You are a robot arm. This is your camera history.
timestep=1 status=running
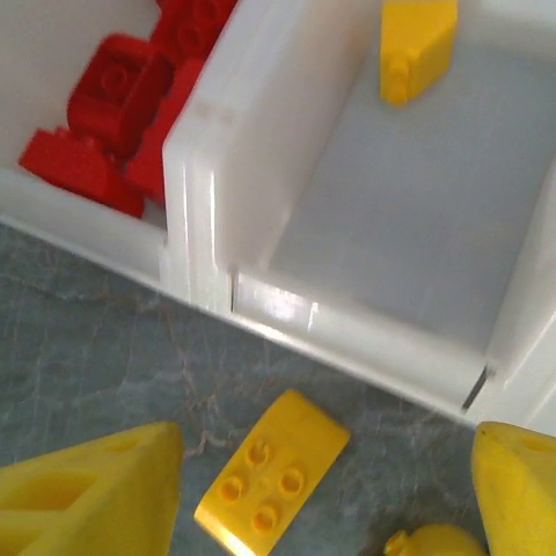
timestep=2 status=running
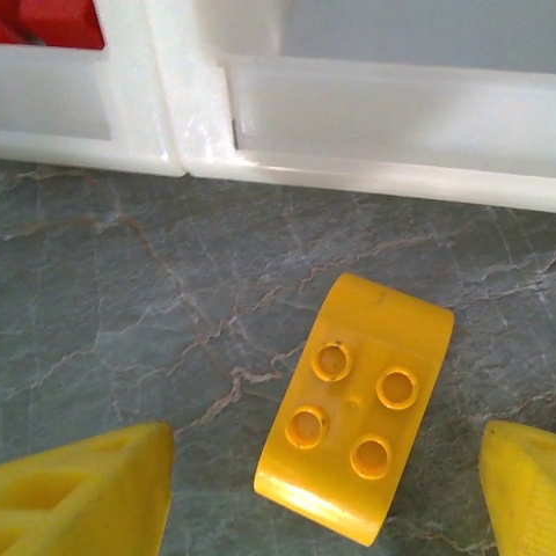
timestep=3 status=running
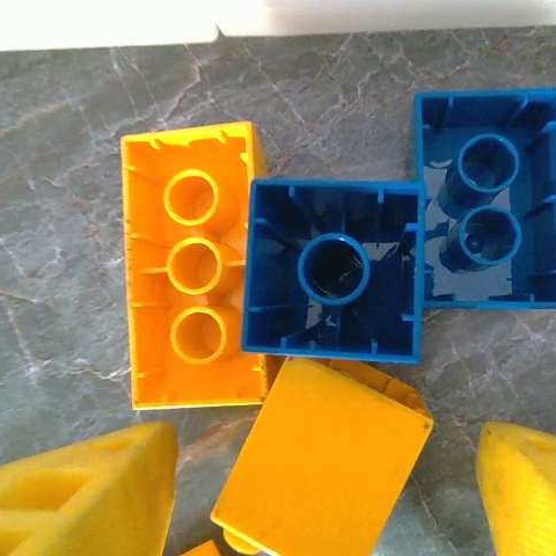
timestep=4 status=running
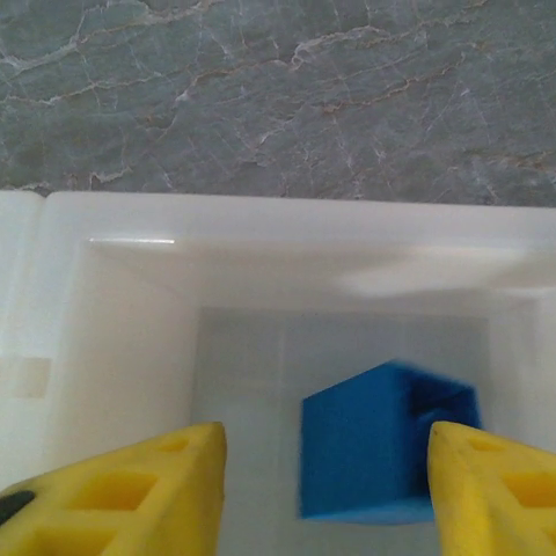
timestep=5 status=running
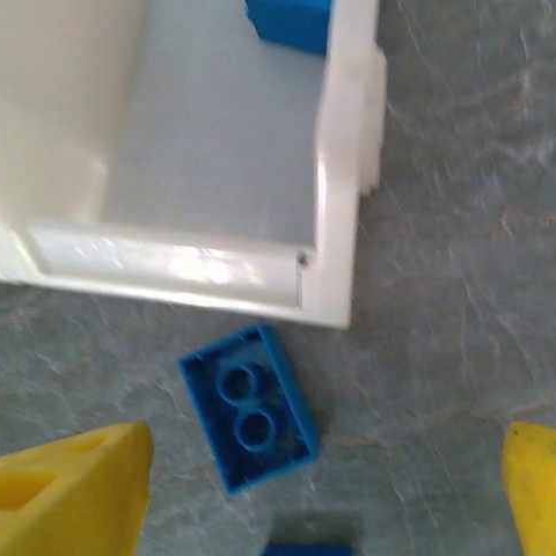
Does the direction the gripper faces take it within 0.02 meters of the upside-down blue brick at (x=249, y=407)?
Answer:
Nope
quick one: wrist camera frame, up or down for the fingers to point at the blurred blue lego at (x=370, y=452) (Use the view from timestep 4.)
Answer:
Down
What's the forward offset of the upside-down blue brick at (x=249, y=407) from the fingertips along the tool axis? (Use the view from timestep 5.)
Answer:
Around 0.048 meters
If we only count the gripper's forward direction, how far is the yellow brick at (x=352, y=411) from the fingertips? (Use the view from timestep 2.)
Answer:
Around 0.011 meters
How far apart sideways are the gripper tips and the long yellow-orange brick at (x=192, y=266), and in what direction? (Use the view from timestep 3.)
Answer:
Left by 0.033 meters
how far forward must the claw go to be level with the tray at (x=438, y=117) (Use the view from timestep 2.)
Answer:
Around 0.030 meters
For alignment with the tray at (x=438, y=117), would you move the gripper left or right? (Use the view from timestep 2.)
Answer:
Right
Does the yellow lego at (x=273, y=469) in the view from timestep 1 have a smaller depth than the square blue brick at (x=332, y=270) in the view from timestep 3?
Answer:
Nope
